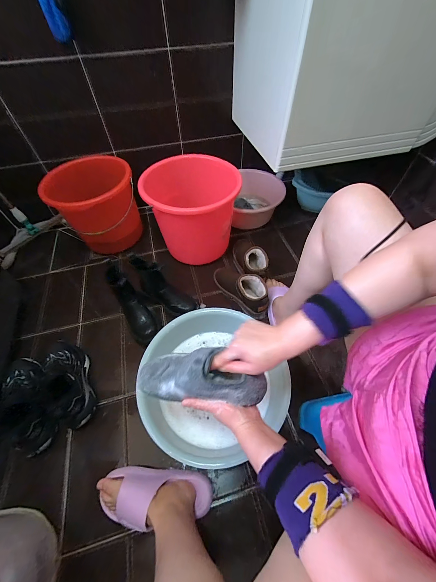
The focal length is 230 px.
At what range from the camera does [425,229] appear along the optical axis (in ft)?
0.975

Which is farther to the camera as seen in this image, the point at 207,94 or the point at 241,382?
the point at 207,94

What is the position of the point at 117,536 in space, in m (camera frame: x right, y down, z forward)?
(-0.232, 0.564, 0.533)

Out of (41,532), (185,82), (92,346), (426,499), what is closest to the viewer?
(426,499)

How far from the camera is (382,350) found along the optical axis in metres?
0.418

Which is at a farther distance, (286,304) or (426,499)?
(286,304)

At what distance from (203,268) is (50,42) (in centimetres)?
104.4

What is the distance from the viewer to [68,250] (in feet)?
3.779

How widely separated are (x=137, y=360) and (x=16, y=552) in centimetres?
45.9

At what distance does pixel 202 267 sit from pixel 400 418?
830 mm

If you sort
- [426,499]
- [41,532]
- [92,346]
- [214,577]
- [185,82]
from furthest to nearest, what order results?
[185,82] → [92,346] → [41,532] → [214,577] → [426,499]

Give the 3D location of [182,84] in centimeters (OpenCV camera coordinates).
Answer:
(-15.2, -88.7, 99.1)

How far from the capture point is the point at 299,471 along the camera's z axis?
1.013 ft

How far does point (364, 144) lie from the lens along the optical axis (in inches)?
30.62

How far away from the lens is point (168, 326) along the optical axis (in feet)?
2.288

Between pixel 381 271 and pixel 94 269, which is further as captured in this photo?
pixel 94 269

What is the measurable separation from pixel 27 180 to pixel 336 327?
136.8 cm

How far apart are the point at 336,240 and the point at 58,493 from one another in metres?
0.907

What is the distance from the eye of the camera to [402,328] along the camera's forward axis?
16.22 inches

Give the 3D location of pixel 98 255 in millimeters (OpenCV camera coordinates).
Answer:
(-569, -166, 1095)

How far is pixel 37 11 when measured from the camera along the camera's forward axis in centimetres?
80.8

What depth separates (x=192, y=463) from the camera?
498 millimetres

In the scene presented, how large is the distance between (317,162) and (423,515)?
34.46 inches
